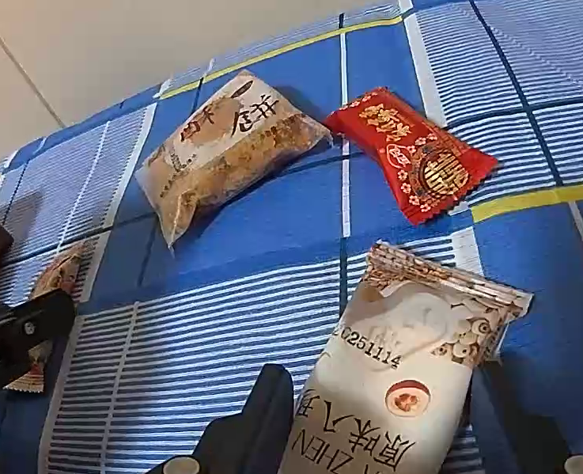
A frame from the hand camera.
Need to know how much deeper point column 183, row 186 is than point column 470, row 222. [inches] No need to be exact. Answer in JSON.
=> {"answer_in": 2}
In this photo, does point column 440, row 242 lie less than 3 inches from the point the shot was taken from? Answer in JSON.
=> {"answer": false}
what is distance of point column 3, row 436 to the camera
[inches] No need to be exact. Answer in JSON.
=> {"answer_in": 7}
Quick one: depth of point column 52, row 149, in inches? No need to be exact. Answer in JSON.
=> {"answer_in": 14}
Would point column 559, row 188 be farther from the viewpoint than point column 483, row 11? Answer in JSON.
=> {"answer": false}
